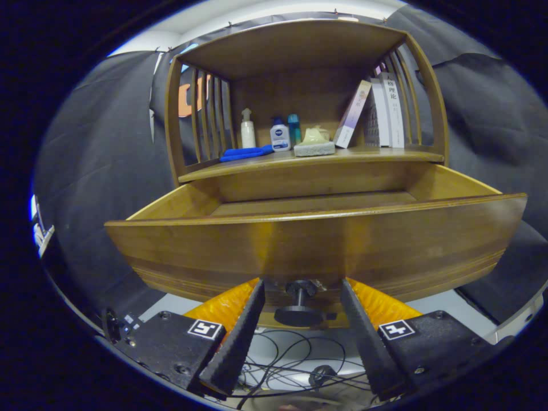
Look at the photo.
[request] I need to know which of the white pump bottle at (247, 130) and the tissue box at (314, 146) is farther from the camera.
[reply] The white pump bottle
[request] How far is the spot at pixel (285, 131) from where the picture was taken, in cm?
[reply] About 55.8 centimeters
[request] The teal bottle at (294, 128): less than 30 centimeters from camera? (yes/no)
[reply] No
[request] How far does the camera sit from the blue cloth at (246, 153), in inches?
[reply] About 20.2 inches
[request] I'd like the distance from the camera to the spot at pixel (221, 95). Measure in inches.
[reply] About 19.3 inches
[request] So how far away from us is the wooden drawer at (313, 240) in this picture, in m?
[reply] About 0.117 meters
